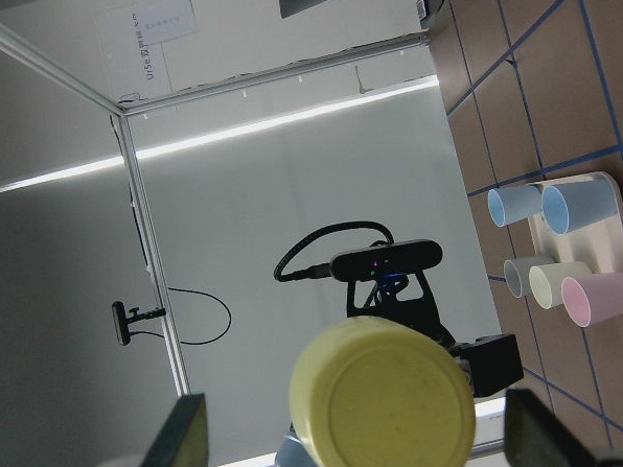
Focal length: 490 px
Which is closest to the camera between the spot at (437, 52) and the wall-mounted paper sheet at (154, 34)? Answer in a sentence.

That's the spot at (437, 52).

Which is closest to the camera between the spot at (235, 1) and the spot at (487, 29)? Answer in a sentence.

That's the spot at (487, 29).

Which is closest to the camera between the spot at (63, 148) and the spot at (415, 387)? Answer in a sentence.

That's the spot at (415, 387).

